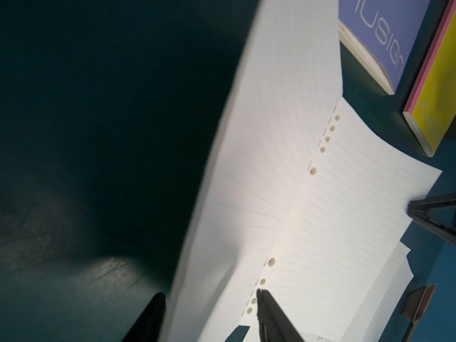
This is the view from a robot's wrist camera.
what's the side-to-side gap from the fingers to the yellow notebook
right by 28.0 centimeters

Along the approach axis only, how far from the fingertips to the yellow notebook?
19.0 centimeters

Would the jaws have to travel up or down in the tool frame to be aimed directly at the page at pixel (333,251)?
down

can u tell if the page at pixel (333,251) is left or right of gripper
right

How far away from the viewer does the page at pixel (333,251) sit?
20.0 centimeters

